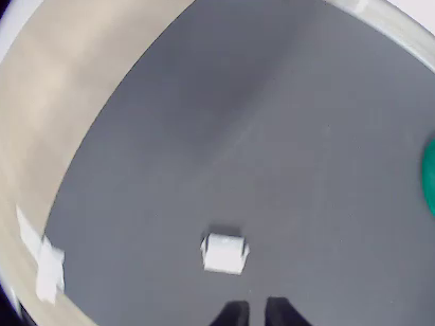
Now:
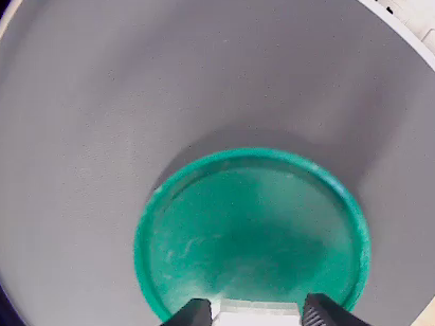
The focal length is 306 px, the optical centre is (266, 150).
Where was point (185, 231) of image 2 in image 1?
[433, 168]
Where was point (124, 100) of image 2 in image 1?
[403, 122]
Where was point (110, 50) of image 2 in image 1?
[388, 100]
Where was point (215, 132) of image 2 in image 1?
[431, 133]
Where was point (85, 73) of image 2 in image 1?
[380, 109]
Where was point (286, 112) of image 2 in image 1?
out of view
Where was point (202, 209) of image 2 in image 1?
out of view
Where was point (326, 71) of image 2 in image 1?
out of view
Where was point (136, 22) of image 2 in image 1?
[393, 88]
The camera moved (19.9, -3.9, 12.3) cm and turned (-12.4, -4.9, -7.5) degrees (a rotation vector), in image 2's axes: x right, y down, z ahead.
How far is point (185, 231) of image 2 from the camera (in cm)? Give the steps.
Match in image 1: (433, 168)
Lens distortion: too large to triangulate
Estimated depth ≈ 9.6 cm
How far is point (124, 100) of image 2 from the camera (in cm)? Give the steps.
Match in image 1: (403, 122)
Lens distortion: too large to triangulate
Estimated depth ≈ 9.7 cm
